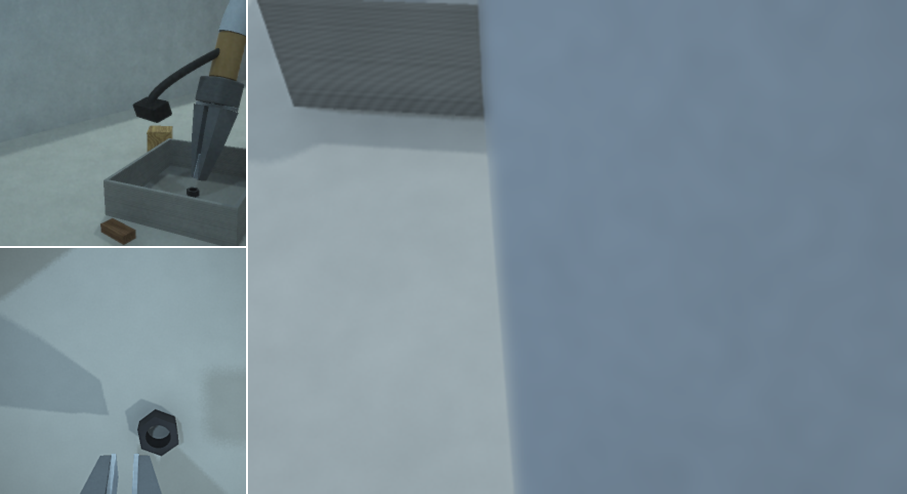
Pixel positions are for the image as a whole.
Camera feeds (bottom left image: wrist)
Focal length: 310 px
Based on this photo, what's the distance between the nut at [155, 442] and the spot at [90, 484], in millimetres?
54 mm
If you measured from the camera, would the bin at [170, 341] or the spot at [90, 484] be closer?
The spot at [90, 484]
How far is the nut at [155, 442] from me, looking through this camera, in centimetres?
15.8 cm
